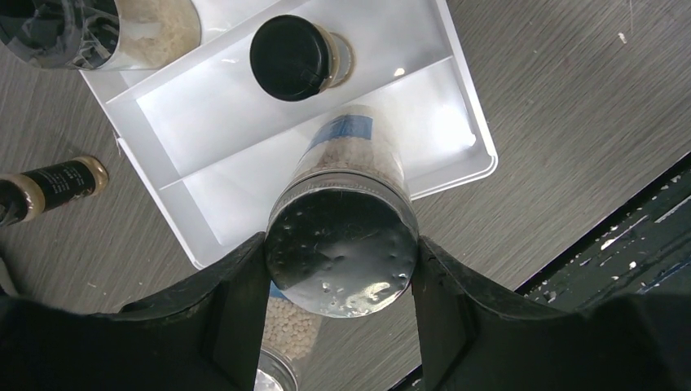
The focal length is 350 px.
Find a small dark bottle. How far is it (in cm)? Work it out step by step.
Location: (37, 191)
Edge pixels: (46, 167), (55, 207)
Span in the image = √((55 - 46)² + (207 - 167)²) = 41 px
True span ≈ 3.6 cm
Depth = focal length · true span / span in the image = 350 · 3.6 / 41 = 30.7 cm
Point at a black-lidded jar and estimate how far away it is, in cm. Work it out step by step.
Location: (301, 54)
Edge pixels: (282, 99), (316, 25)
Span in the image = √((316 - 282)² + (99 - 25)²) = 81 px
True span ≈ 4.0 cm
Depth = focal length · true span / span in the image = 350 · 4.0 / 81 = 17.3 cm
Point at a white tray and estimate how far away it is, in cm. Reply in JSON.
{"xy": [214, 138], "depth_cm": 31.2}
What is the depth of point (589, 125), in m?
0.258
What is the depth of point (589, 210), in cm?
27.9
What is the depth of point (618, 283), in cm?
29.5
